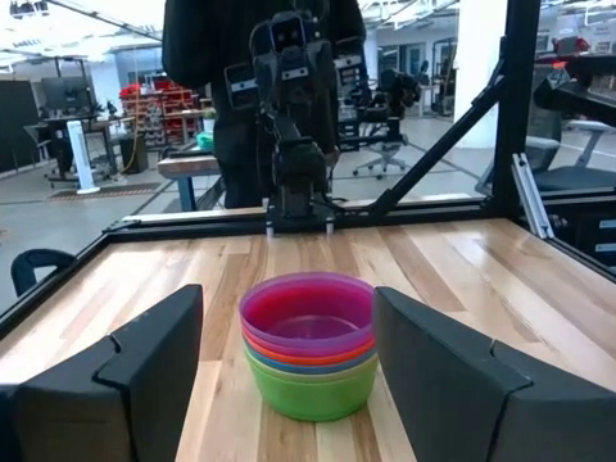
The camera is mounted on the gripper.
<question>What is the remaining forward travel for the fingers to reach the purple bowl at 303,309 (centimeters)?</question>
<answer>approximately 25.0cm</answer>
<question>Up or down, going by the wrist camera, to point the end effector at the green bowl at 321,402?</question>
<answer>down</answer>
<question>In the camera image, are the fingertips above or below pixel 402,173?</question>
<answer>below</answer>
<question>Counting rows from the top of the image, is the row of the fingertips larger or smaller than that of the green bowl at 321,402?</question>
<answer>smaller</answer>
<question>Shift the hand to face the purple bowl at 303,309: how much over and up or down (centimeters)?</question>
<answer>right by 3.3cm and down by 14.6cm</answer>
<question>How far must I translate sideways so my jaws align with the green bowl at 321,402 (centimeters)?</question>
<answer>right by 3.9cm</answer>
